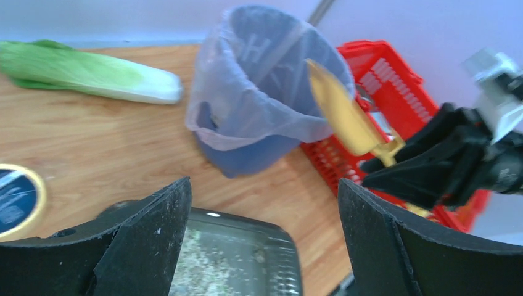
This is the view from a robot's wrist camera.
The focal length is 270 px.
Would it be incorrect to say the tape roll seen at 22,185 sits farther from the lens than the yellow slotted scoop seen at 356,132?
1: yes
2: no
2
Was the camera aimed too far right to have the yellow slotted scoop seen at 356,132 centred?
1: yes
2: no
2
Pushing the yellow slotted scoop seen at 356,132 leftward: does that bring it nearer the image centre?
1: no
2: yes
2
Suppose a haze effect is added that grows stronger toward the bottom of the picture; which of the tape roll seen at 22,185 or the yellow slotted scoop seen at 356,132 looks hazier?
1: the tape roll
2: the yellow slotted scoop
1
